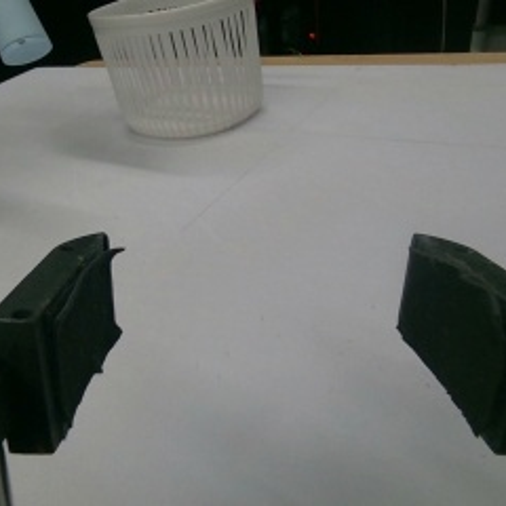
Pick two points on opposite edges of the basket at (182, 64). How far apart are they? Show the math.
Real size ≈ 11.8 cm
Opposite edges: (108, 69), (260, 69)
Apparent size = 260 - 108 = 152 px
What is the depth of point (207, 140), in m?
0.36
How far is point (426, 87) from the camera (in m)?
0.36
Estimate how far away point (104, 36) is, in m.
0.34
